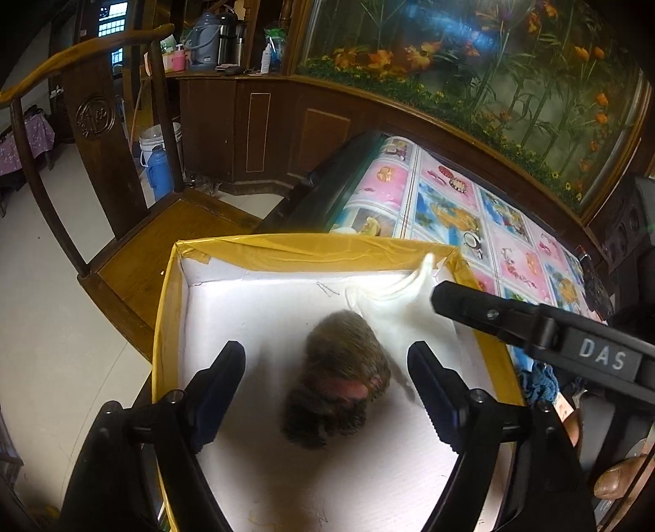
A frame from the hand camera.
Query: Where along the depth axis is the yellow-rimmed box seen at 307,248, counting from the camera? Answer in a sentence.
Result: The yellow-rimmed box seen at 307,248 lies at roughly 17.2 centimeters from the camera.
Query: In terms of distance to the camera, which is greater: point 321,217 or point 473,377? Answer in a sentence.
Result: Of the pair point 321,217 and point 473,377, the one farther out is point 321,217.
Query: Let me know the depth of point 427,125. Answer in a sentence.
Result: Relative to the camera, point 427,125 sits at a depth of 92.7 centimeters.
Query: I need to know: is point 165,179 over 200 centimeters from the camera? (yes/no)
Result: no
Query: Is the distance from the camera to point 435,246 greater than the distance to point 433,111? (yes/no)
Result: no
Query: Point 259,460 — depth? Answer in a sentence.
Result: Relative to the camera, point 259,460 sits at a depth of 11.5 centimeters.
